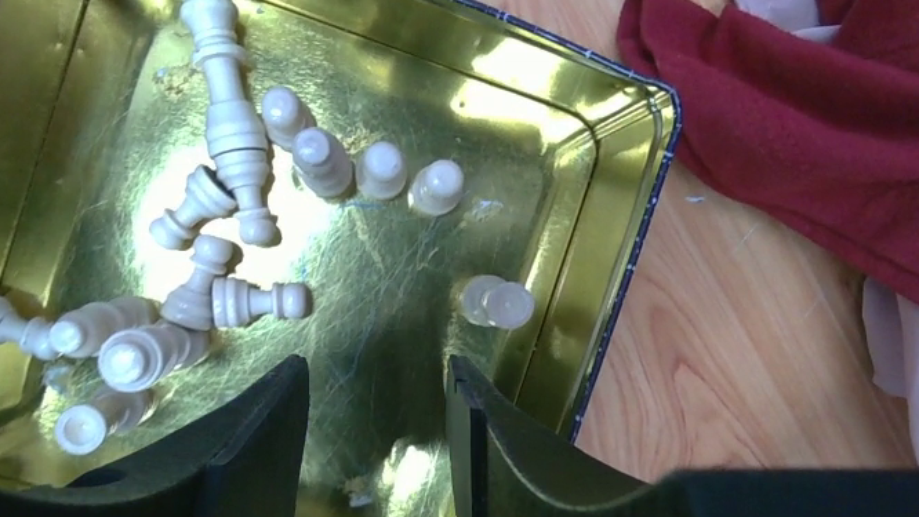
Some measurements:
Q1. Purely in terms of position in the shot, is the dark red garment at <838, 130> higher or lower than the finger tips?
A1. In the shot, the dark red garment at <838, 130> appears higher than the finger tips.

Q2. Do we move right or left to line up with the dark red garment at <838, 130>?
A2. That's right.

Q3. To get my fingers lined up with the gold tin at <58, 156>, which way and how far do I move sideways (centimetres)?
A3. From here, 10.1 cm left.

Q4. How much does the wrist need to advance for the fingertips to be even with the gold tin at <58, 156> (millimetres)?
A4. It's 69 mm.

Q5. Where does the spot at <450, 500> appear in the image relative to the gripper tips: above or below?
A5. The spot at <450, 500> appears below the gripper tips in the image.

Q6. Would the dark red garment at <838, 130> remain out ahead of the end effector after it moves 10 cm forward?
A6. No.

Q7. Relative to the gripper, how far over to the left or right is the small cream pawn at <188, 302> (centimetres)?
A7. 5.7 cm left to line up with the small cream pawn at <188, 302>.

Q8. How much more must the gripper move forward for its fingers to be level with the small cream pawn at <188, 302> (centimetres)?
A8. Close to 2.9 cm.

